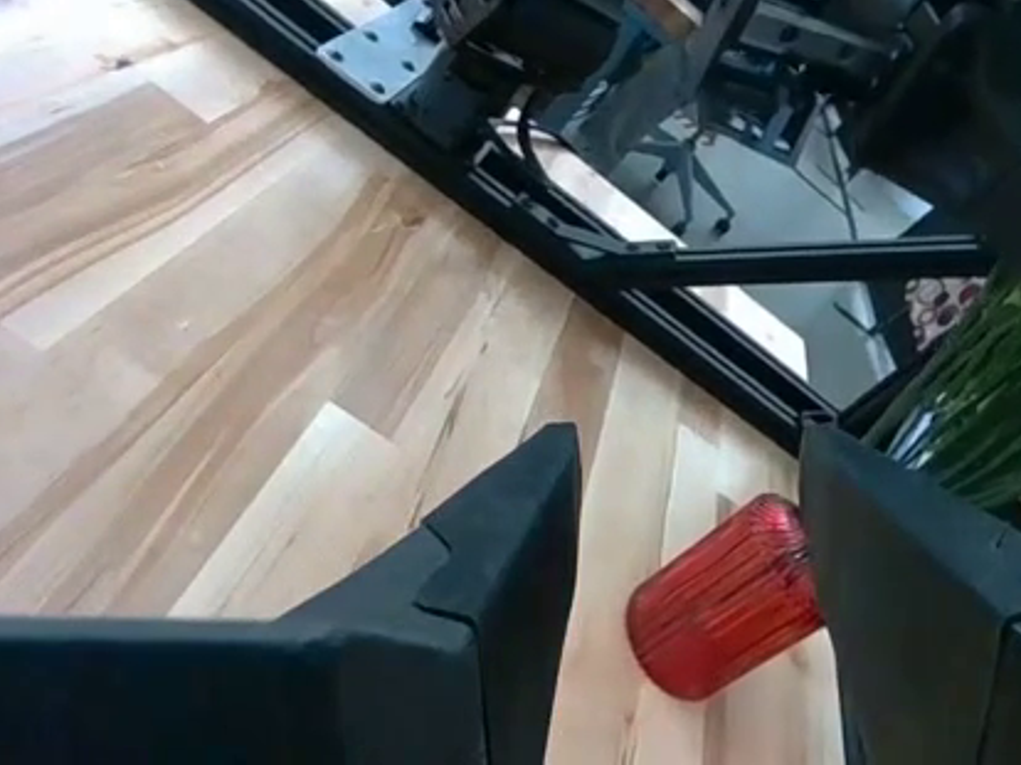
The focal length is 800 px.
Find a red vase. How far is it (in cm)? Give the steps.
Location: (723, 608)
Endpoints: (693, 548), (765, 657)
Size in the image = √((765 − 693)² + (657 − 548)²) = 131 px
Physical size ≈ 5.4 cm
Depth = focal length × physical size ÷ size in the image = 800 × 5.4 ÷ 131 = 33.0 cm
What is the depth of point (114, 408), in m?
0.28
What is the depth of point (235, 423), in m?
0.31
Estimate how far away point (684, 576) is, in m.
0.36
